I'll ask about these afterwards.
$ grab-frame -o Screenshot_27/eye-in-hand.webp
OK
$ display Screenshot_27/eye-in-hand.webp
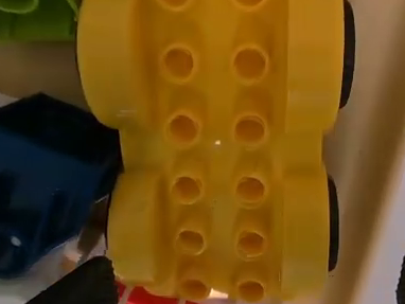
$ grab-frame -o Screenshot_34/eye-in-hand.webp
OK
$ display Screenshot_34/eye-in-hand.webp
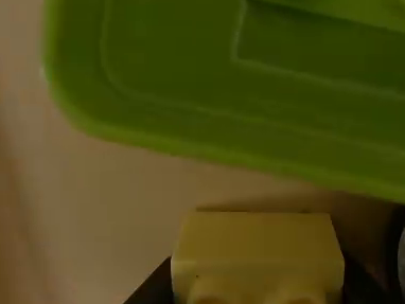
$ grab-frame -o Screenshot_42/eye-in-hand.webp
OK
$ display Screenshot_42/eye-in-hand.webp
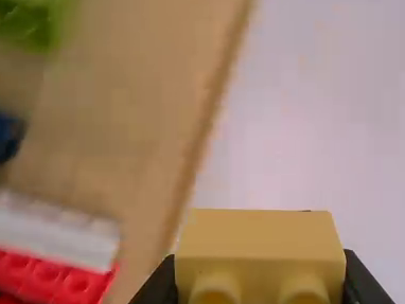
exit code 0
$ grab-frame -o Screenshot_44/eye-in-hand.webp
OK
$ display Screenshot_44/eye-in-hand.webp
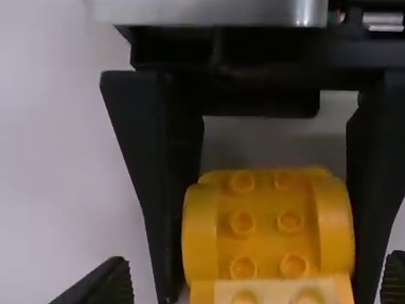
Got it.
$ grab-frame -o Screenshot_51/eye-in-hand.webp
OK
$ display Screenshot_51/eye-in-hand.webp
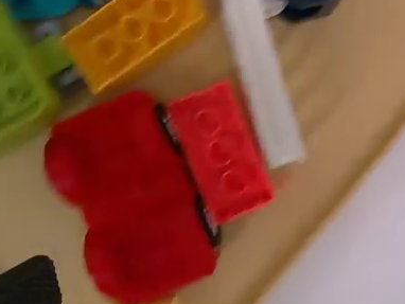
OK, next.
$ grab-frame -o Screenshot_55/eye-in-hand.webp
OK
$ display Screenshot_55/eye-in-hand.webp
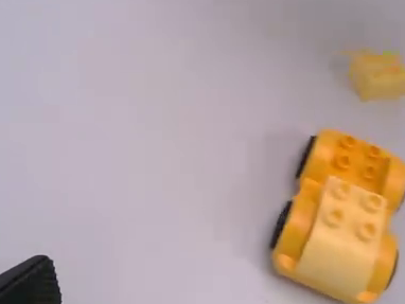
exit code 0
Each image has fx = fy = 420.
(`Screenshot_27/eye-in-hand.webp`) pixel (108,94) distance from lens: 91 mm.
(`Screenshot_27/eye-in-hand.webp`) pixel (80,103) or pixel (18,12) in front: Pixel (18,12).
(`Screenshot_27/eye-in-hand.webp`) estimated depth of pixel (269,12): 86 mm.
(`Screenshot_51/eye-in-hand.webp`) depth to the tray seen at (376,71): 200 mm.
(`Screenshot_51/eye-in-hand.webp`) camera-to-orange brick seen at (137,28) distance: 197 mm.
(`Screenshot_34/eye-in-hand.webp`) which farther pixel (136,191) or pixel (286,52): Pixel (136,191).
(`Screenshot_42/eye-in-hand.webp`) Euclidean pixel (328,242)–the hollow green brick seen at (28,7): 180 mm.
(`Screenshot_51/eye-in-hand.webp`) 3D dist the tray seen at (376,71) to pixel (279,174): 72 mm.
